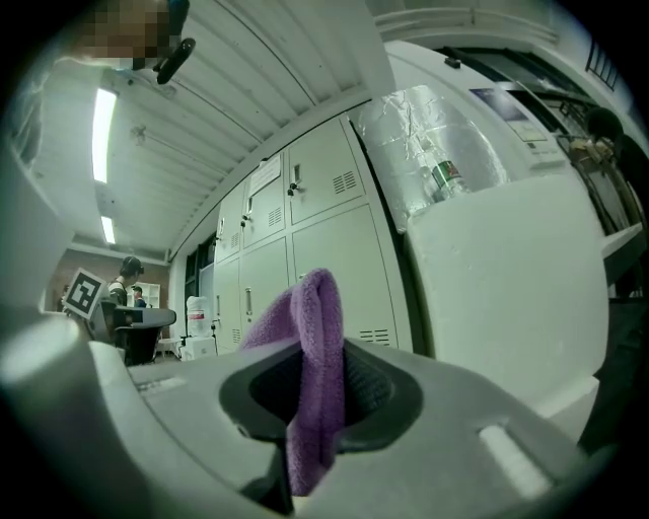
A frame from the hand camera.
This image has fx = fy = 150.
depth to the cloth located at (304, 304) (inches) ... 4
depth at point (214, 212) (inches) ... 80
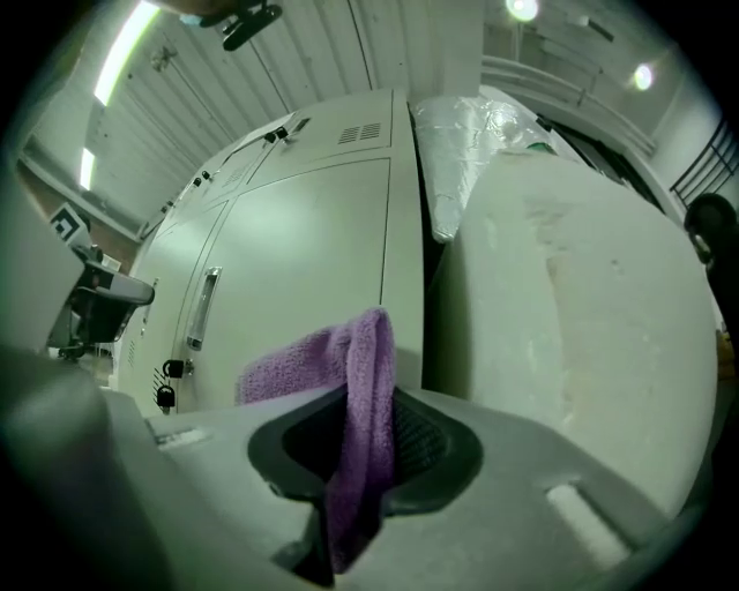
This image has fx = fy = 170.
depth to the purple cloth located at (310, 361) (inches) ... 5
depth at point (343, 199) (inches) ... 7
